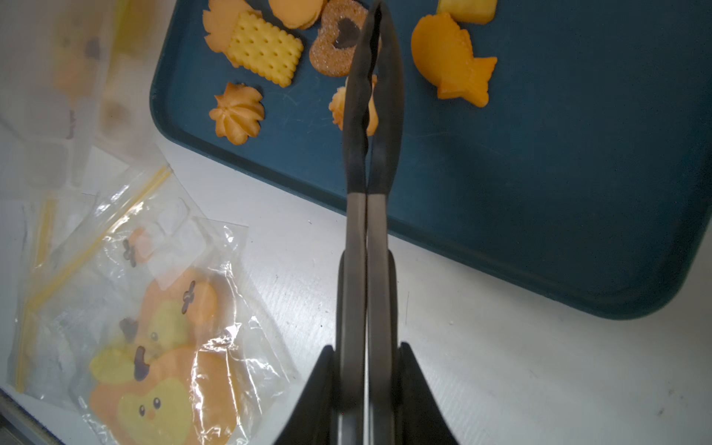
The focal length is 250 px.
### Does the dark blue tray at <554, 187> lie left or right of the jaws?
right

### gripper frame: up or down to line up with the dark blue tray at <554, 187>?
up

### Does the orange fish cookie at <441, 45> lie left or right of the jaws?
right

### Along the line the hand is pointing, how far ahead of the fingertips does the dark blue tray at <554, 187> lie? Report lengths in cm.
8.9

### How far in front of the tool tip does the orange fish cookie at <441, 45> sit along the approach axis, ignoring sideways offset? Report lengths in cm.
12.5

